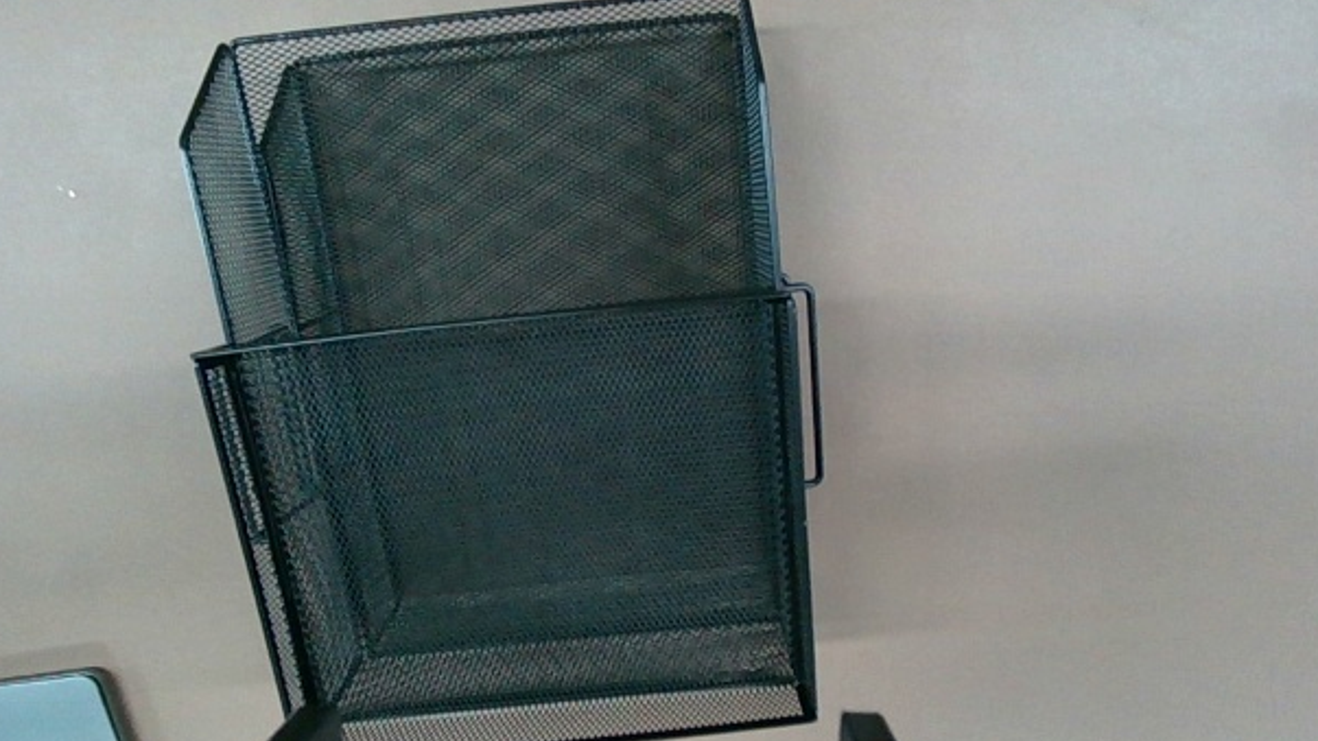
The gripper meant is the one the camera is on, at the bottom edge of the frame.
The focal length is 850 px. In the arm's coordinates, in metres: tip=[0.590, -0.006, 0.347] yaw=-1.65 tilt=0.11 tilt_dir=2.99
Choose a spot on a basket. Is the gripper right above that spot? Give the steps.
Basket: pixel (505, 401)
Where the gripper would land: (634, 393)
Offset right in the picture ≈ -0.076 m
Offset up in the picture ≈ -0.004 m
Picture right, in the arm's axes = (cos(yaw), sin(yaw)) = (cos(-1.65), sin(-1.65)) = (-0.079, -0.997)
Picture up, in the arm's axes = (-sin(yaw), cos(yaw)) = (0.997, -0.079)
Move = offset right × picture right + offset up × picture up = -0.076 × (-0.079, -0.997) + (-0.004) × (0.997, -0.079) = (0.002, 0.076) m
Goal = tip + move = (0.590, -0.006) + (0.002, 0.076) = (0.592, 0.070) m
Distance to move = √(0.002² + 0.076²) = 0.076 m
Lined up (within 0.02 m)? 0.076 ≥ 0.02, so no
